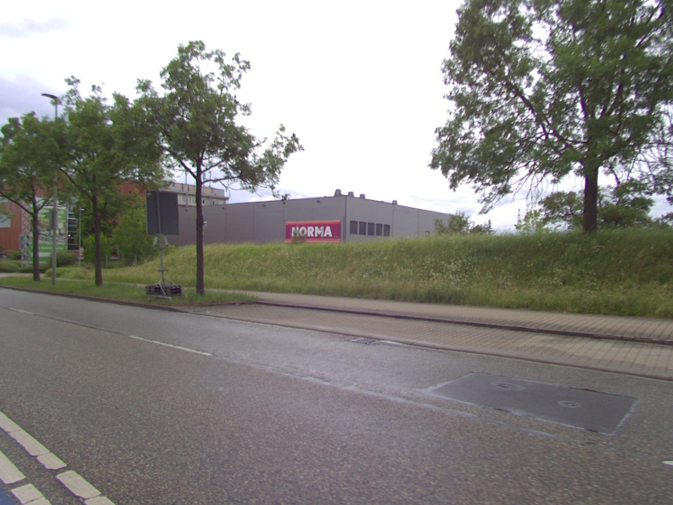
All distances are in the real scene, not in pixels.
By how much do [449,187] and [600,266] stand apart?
6.30 meters

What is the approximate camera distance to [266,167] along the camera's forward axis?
46.5 ft

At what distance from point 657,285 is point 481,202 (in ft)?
24.1

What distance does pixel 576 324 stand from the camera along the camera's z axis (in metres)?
9.92

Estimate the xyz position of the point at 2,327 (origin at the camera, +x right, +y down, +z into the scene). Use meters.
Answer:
(-8.17, 1.79, 11.00)

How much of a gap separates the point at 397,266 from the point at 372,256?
2.74 meters

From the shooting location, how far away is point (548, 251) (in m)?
16.6

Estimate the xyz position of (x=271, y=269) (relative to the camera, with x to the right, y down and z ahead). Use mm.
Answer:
(-3554, 903, 24652)

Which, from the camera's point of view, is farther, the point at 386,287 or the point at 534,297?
the point at 386,287

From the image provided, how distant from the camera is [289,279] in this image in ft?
73.4

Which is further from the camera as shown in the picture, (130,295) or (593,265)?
(130,295)

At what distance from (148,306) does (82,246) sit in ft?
173

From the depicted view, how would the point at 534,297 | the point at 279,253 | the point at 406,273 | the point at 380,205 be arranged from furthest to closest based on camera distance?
the point at 380,205, the point at 279,253, the point at 406,273, the point at 534,297

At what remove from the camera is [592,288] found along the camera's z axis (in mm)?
13604

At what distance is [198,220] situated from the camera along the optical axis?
16.1 m

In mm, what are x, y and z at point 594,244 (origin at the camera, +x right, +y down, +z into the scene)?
(8965, -272, 15748)

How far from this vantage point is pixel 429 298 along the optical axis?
14635 mm

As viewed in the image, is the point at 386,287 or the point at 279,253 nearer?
the point at 386,287

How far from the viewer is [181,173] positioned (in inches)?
679

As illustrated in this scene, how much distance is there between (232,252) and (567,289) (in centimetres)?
2164

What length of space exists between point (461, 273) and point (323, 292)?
5336 mm

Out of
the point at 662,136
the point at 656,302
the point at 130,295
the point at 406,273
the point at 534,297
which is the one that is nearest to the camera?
the point at 656,302

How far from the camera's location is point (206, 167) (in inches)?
638
